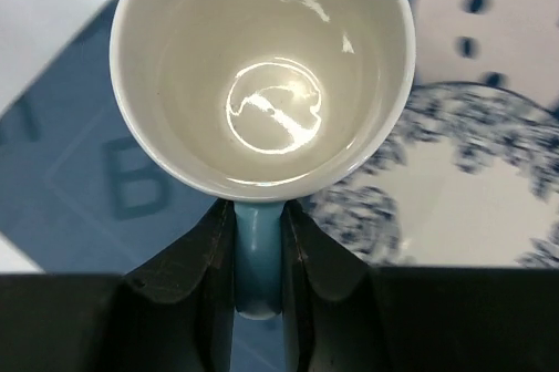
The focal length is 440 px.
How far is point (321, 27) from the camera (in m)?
0.145
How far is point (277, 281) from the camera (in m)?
0.122
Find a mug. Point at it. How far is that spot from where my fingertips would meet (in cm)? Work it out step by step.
Where the fingertips would meet: pixel (257, 202), depth ≈ 14.9 cm
Mug: pixel (261, 43), depth ≈ 15.5 cm
Ahead = object depth - fingertip depth = 15.5 - 14.9 = 0.6 cm
Right of the fingertips ≈ 0.1 cm
Down from the fingertips ≈ -5.5 cm
Total distance = √(ahead² + right² + down²) = √(0.6² + 0.1² + (-5.5)²) = 5.5 cm
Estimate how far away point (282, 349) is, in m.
0.310
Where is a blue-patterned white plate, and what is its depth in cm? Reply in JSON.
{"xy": [483, 198], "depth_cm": 31.6}
